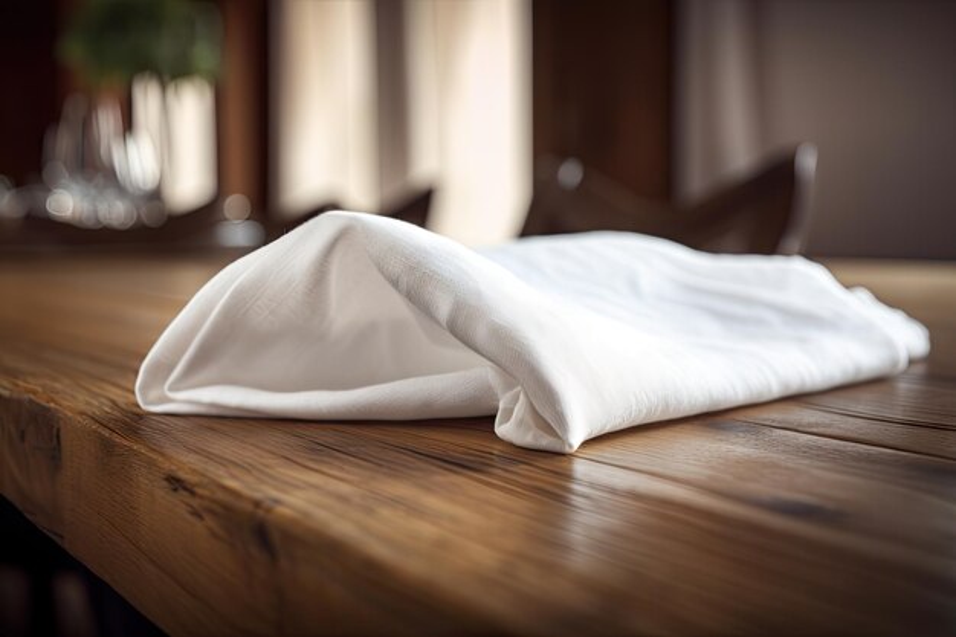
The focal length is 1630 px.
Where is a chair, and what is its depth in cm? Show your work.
Pixel: (692, 223)
Opposite edges: (530, 208), (808, 208)
Size in pixels = 808 − 530 = 278 px
Physical size ≈ 45.0 cm
Distance from the camera = focal length × physical size / size in pixels = 1630 × 45.0 / 278 = 263.8 cm
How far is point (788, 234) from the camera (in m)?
2.512
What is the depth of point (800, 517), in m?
1.449
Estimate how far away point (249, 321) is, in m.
1.607
